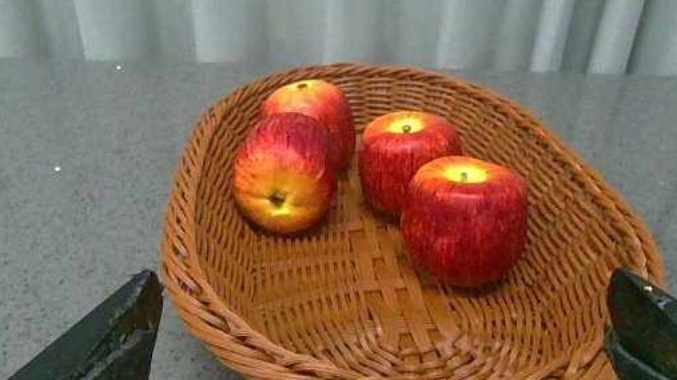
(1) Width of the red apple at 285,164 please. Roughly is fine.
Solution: 0.06 m
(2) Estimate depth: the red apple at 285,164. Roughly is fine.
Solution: 0.31 m
